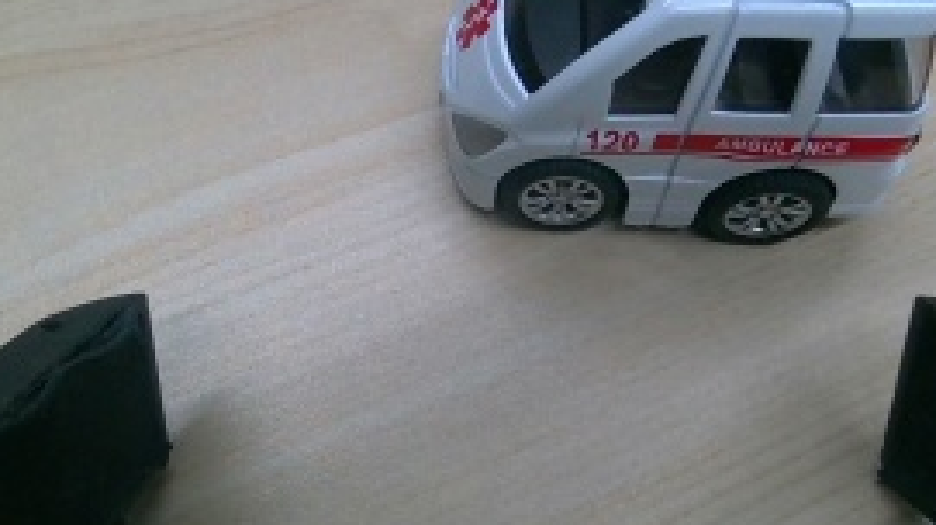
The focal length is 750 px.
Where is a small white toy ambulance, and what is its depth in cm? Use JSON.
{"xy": [695, 22], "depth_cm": 8.0}
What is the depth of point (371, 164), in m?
0.12
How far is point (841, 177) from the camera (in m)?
0.10
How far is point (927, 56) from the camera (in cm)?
8.4
